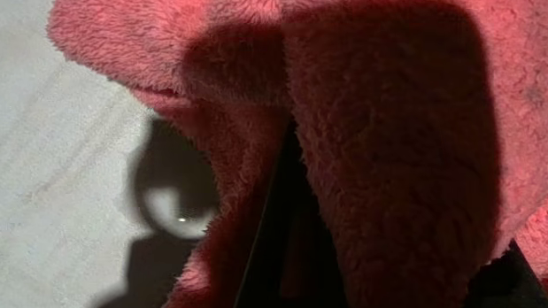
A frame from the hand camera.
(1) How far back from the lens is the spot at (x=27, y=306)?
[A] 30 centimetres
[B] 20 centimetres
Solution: B
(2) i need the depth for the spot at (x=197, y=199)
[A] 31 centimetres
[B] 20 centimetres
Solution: B
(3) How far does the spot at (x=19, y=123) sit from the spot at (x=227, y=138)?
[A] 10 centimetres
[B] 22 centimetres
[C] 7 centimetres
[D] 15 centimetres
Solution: A
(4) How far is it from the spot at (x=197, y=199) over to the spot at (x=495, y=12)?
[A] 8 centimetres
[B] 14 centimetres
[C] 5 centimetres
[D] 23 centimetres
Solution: B
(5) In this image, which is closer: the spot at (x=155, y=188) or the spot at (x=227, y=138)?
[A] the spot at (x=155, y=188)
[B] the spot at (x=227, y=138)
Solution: B
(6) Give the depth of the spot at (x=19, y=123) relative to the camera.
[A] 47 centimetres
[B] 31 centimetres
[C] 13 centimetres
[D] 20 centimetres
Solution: D
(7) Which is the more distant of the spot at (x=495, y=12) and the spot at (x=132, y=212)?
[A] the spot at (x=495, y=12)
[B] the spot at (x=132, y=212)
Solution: B
